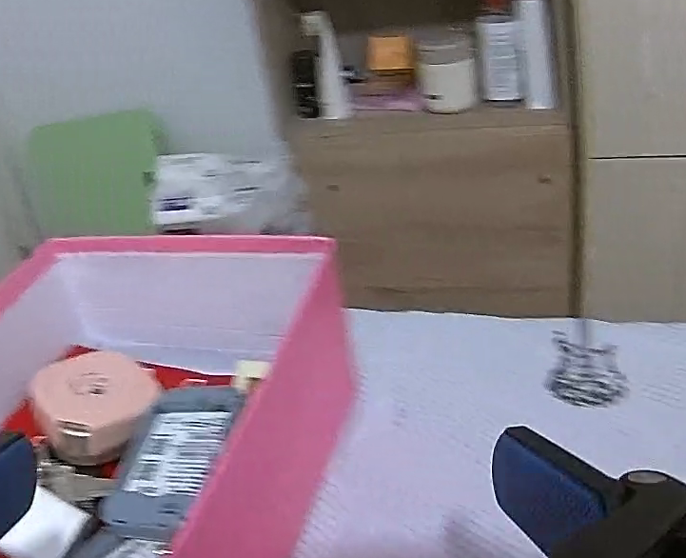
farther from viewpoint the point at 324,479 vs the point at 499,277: The point at 499,277.
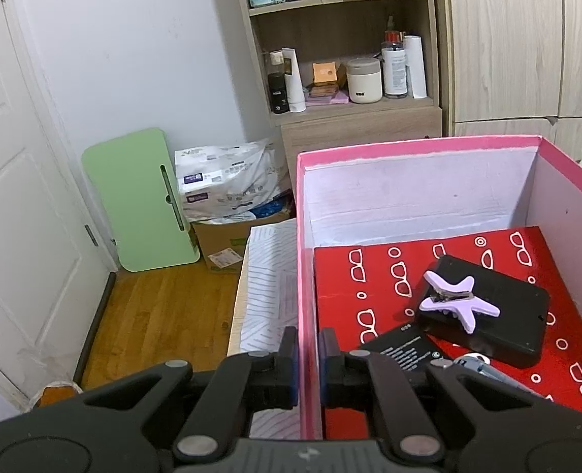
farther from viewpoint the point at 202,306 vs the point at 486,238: The point at 202,306.
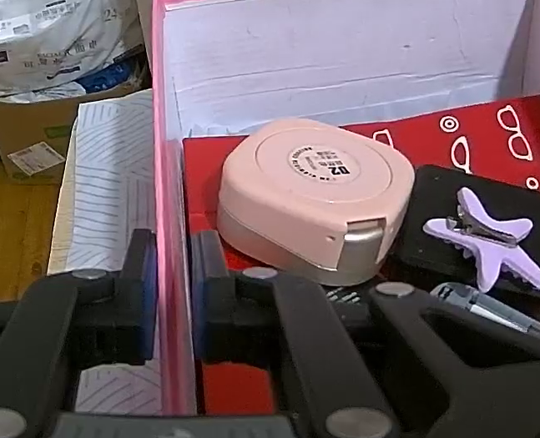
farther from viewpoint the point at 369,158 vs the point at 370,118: The point at 370,118.
